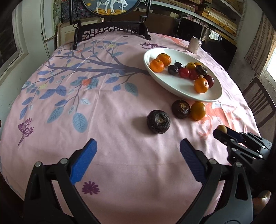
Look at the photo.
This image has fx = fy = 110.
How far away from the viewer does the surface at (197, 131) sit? Roughly 18.7 centimetres
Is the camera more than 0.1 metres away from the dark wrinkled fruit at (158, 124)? Yes
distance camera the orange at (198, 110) Roughly 18.7 centimetres
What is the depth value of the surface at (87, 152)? Roughly 8.9 centimetres
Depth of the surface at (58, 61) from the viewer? Roughly 28.6 centimetres
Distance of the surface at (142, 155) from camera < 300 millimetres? Yes
